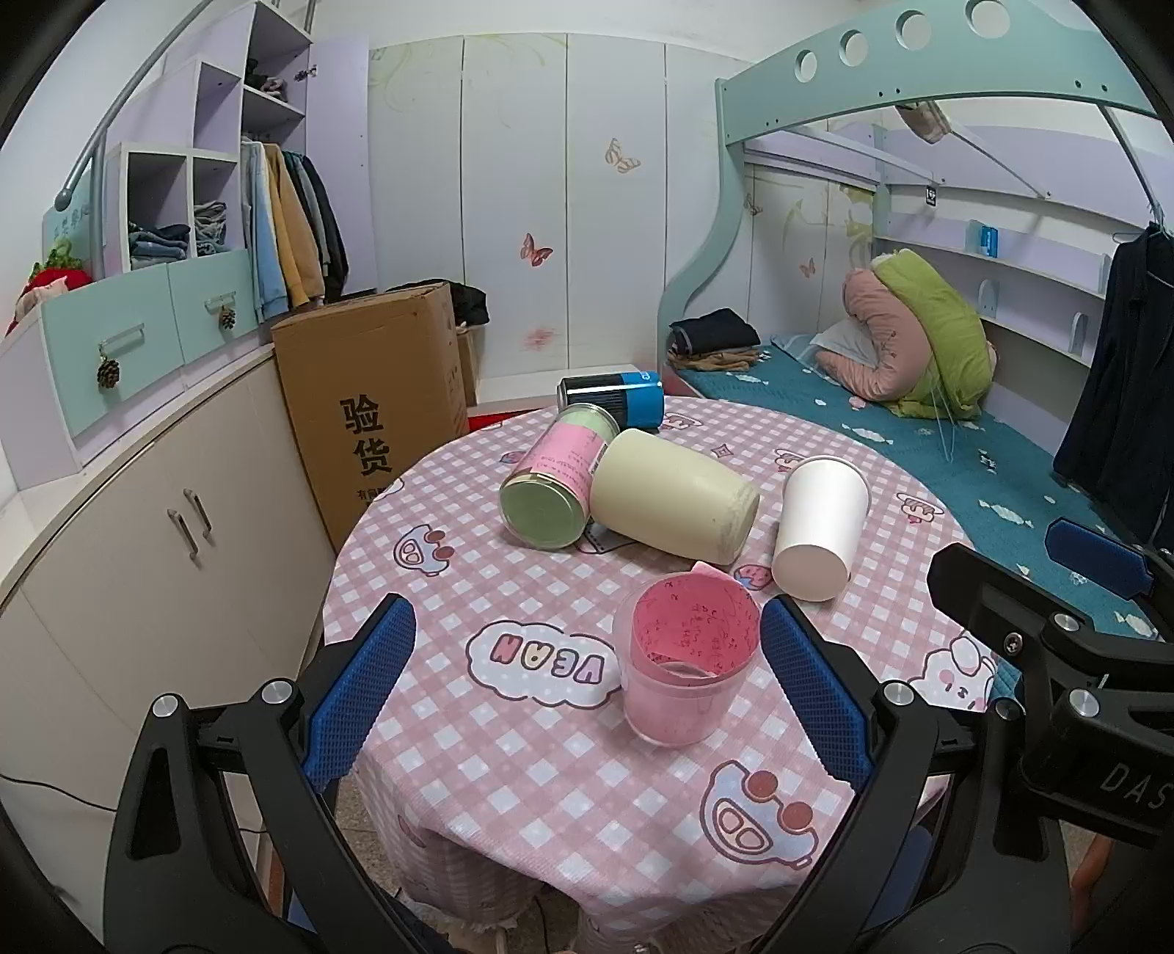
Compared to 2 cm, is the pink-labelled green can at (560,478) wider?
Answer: yes
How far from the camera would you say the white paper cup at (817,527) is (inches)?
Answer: approx. 10.1 in
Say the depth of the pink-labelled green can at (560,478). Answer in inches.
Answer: approx. 12.2 in
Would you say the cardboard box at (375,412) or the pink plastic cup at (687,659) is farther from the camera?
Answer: the cardboard box
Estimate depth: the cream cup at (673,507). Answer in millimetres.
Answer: approx. 290 mm
